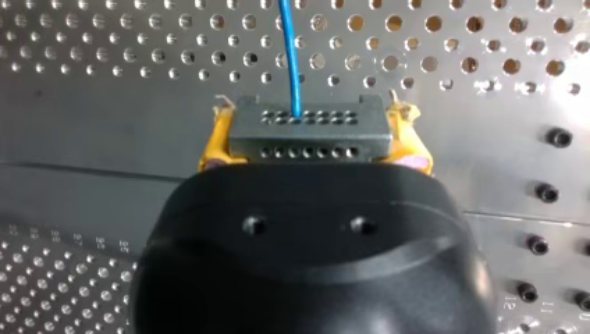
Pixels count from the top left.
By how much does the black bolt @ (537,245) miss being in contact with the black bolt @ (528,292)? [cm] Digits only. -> 2
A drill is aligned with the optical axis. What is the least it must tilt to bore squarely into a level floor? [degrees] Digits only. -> 21
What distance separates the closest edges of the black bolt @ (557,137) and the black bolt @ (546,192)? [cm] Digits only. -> 2
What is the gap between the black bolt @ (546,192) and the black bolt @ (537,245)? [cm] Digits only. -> 2
